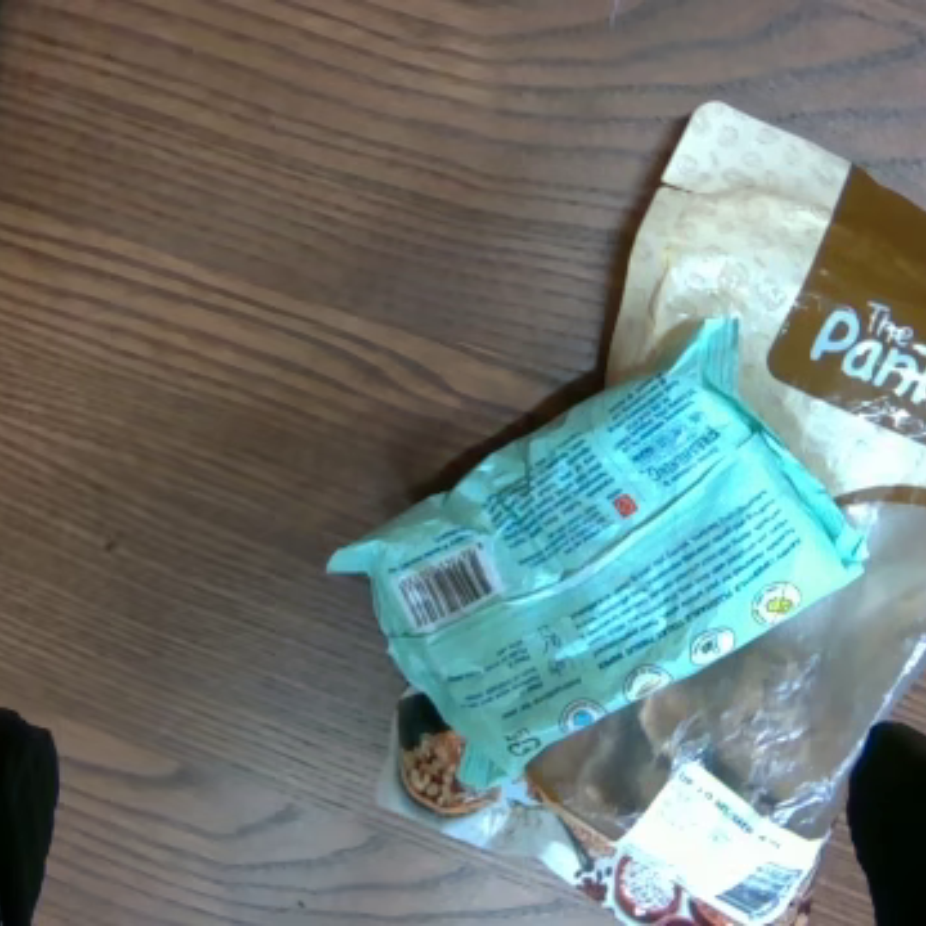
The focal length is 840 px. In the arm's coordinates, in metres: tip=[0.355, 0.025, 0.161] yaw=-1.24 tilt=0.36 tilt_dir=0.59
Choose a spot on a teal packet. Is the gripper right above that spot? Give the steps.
Teal packet: pixel (636, 538)
Going straight down, the gripper lands at: (485, 535)
Gap right in the picture ~ 0.039 m
Gap up in the picture ~ 0.002 m
Picture right, in the arm's axes = (cos(yaw), sin(yaw)) = (cos(-1.24), sin(-1.24)) = (0.325, -0.946)
Picture up, in the arm's axes = (-sin(yaw), cos(yaw)) = (0.946, 0.325)
Move = gap right * picture right + gap up * picture up = 0.039 * (0.325, -0.946) + 0.002 * (0.946, 0.325) = (0.015, -0.036) m
New position = tip + move = (0.355, 0.025) + (0.015, -0.036) = (0.370, -0.011) m
Distance to move = sqrt(0.015**2 + (-0.036)**2) = 0.039 m
Lined up (within 0.02 m)? 0.039 >= 0.02, so no
